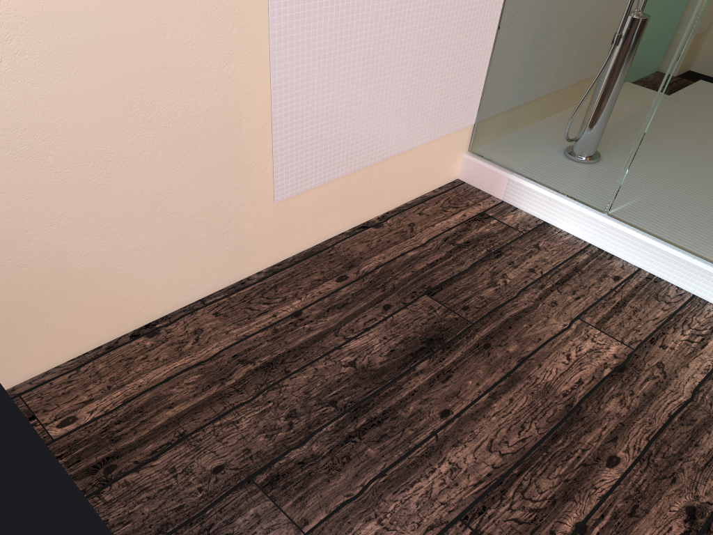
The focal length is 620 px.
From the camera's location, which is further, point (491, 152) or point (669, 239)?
point (491, 152)

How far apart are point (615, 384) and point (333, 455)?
89 centimetres

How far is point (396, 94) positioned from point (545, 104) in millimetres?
609

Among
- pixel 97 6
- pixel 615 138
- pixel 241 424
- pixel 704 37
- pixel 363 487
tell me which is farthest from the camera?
pixel 615 138

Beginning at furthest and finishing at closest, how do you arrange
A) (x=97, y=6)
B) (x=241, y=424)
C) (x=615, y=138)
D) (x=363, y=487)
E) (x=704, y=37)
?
(x=615, y=138) → (x=704, y=37) → (x=241, y=424) → (x=363, y=487) → (x=97, y=6)

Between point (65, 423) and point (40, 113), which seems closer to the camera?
point (40, 113)

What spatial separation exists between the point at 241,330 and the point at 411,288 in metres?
0.61

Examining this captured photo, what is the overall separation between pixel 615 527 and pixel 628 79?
1.44 metres

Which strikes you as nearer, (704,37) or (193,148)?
(193,148)

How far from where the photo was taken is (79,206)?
1.53 metres

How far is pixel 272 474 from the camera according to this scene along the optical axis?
1568 millimetres

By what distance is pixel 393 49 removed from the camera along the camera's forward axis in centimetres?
201

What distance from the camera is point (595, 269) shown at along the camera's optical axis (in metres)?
2.31

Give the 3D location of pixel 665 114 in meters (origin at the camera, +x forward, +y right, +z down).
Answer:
(2.04, 1.02, -0.59)

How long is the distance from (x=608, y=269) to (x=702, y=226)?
0.35 metres

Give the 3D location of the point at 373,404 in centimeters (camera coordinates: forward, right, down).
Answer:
(175, 5, 32)

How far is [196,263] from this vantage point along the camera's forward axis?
6.34 ft

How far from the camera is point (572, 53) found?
2.18 m

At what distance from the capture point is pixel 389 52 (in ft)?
6.59

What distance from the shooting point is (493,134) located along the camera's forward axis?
2574mm

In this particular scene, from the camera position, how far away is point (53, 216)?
1497 millimetres

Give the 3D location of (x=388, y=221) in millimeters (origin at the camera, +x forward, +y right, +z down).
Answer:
(2475, 130, -282)

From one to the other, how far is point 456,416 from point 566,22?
4.68 feet
